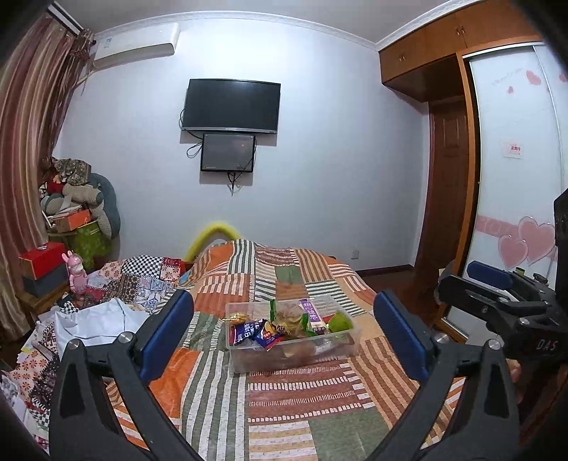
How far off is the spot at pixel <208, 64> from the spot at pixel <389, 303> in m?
1.98 m.
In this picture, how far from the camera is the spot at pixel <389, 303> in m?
0.09 m.
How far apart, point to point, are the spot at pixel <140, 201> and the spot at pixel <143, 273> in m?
0.82 m.
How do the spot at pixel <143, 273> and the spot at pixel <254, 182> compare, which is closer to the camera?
The spot at pixel <143, 273>.
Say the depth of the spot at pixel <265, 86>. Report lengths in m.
1.43 m.
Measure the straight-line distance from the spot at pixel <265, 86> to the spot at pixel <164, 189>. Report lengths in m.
1.12 m.
